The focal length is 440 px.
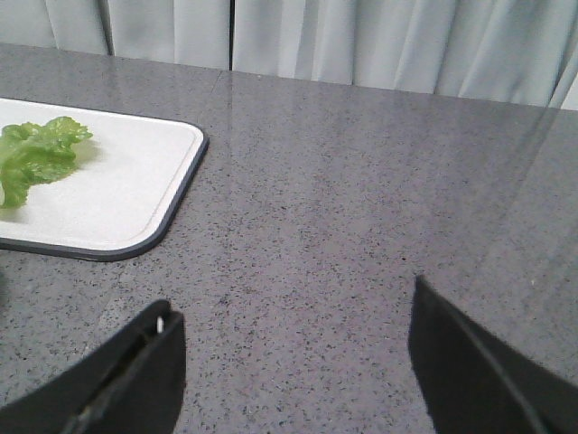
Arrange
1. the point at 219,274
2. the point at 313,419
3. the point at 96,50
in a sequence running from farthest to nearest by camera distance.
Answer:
the point at 96,50 > the point at 219,274 > the point at 313,419

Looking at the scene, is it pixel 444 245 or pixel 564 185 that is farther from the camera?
pixel 564 185

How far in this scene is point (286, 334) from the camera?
1.067 feet

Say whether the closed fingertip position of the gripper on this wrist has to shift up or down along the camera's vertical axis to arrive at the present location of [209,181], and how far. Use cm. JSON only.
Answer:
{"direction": "up", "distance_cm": 5.9}

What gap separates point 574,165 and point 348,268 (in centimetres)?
39.0

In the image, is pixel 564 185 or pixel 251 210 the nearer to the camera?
pixel 251 210

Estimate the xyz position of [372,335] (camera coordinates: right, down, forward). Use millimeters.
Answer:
(64, 96, 332)

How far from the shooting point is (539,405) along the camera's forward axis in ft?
0.216

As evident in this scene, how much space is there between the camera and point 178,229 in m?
0.407

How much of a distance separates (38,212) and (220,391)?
0.239 m

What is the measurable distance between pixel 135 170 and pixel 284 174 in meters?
0.157

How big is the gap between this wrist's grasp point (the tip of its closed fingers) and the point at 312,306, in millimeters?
237

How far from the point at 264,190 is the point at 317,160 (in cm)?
9.3

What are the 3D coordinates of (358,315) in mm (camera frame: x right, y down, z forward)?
(57, 84, 347)

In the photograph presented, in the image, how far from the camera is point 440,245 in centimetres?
42.4

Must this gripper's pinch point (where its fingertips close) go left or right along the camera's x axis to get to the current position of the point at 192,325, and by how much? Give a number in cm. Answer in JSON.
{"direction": "left", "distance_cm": 7.1}

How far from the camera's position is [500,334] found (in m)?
0.344

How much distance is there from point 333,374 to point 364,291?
8.4cm

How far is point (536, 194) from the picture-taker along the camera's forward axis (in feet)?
1.685

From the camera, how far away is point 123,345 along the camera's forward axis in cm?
8.8

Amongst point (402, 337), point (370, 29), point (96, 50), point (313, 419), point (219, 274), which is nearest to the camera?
point (313, 419)

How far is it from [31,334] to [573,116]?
78.9cm

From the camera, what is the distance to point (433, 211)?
0.468 metres

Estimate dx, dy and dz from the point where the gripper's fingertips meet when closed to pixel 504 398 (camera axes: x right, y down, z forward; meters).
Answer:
(0.031, -0.002, -0.047)

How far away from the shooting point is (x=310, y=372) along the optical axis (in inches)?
11.91

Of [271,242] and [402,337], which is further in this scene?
[271,242]

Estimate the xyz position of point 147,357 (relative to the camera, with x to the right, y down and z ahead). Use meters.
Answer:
(-0.028, 0.031, 0.091)
